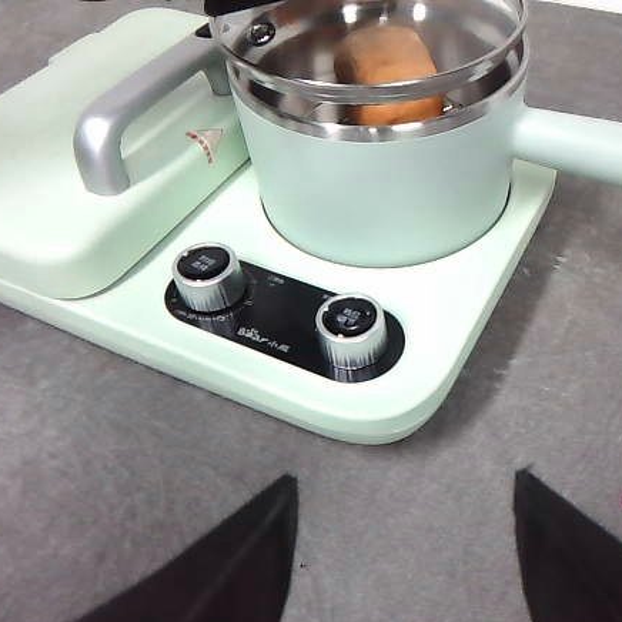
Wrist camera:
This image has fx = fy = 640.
1. Specify the displacement of the fingertips to the lid at (x=284, y=43), resolved along the gripper's left-right, up-down and forward-back axes.
6.4 cm left, 9.6 cm up, 28.2 cm forward
2. Along the line the hand is pointing, how far ahead of the fingertips does the pot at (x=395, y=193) lie?
21.7 cm
3. what's the side-to-side gap from the fingers to the pot
0.4 cm left
